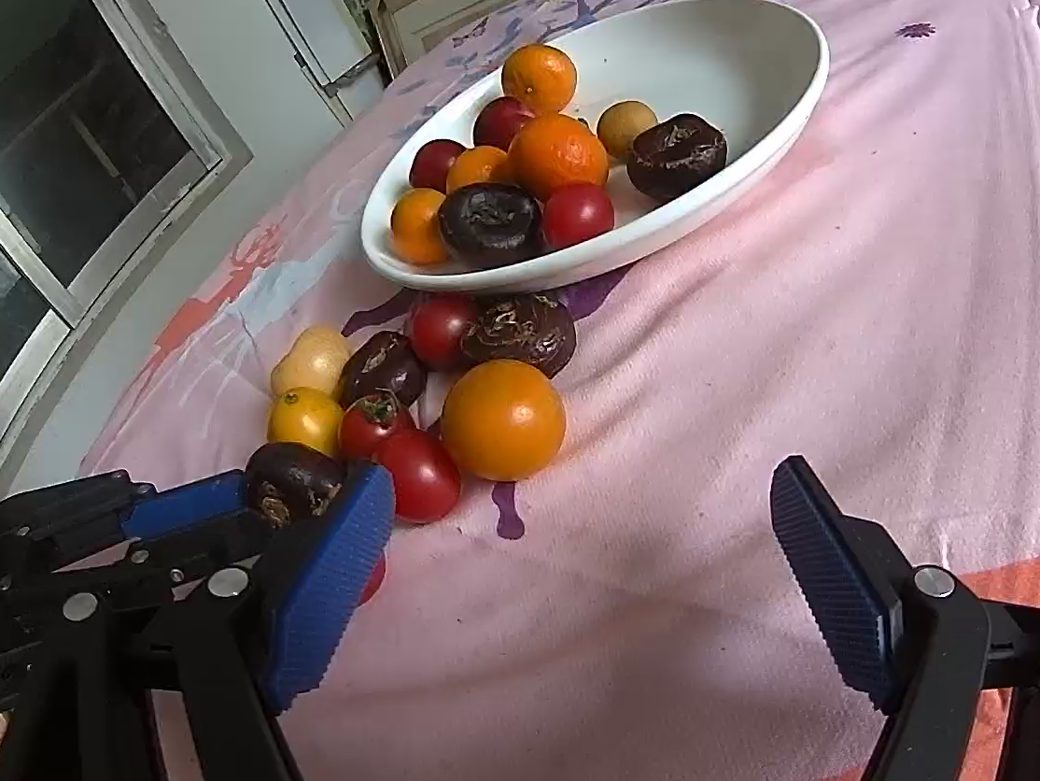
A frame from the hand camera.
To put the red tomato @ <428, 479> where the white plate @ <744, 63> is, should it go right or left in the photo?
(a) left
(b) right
b

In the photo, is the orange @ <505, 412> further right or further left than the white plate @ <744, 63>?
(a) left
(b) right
a

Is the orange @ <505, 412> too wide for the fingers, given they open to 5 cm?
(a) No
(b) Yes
a

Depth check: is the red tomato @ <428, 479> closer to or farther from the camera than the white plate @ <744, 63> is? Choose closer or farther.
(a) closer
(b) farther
a

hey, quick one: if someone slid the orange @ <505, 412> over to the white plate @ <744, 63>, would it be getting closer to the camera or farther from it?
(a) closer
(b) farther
b

